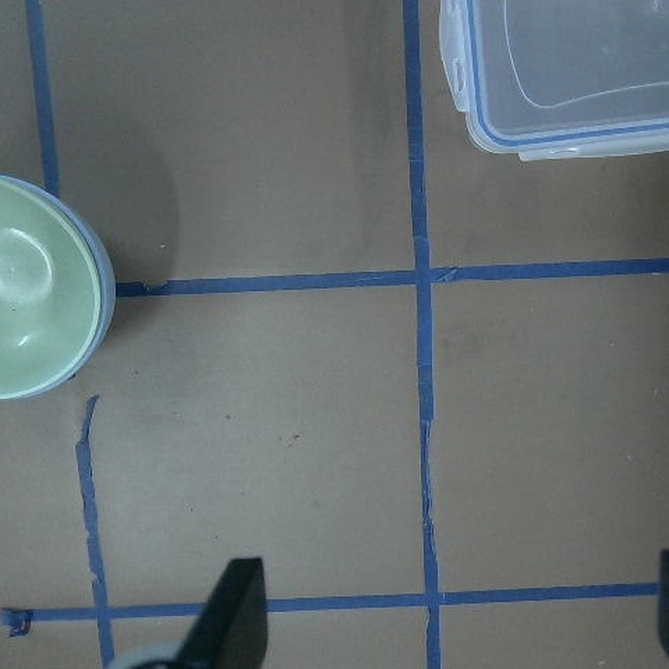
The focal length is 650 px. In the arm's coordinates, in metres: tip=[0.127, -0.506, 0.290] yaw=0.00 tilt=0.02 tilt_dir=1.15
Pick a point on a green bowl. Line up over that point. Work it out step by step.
Green bowl: at (31, 278)
Spot straight below the gripper: (424, 378)
Error right in the picture: about -0.261 m
Error up in the picture: about 0.077 m
Picture right, in the arm's axes = (cos(yaw), sin(yaw)) = (cos(0.00), sin(0.00)) = (1.000, 0.000)
Picture up, in the arm's axes = (-sin(yaw), cos(yaw)) = (0.000, 1.000)
Move = error right * picture right + error up * picture up = -0.261 * (1.000, 0.000) + 0.077 * (0.000, 1.000) = (-0.261, 0.077) m
Target = tip + move = (0.127, -0.506) + (-0.261, 0.077) = (-0.134, -0.429) m
Distance to move = sqrt((-0.261)^2 + 0.077^2) = 0.272 m
Lined up to begin with (within 0.02 m)? 0.272 >= 0.02, so no
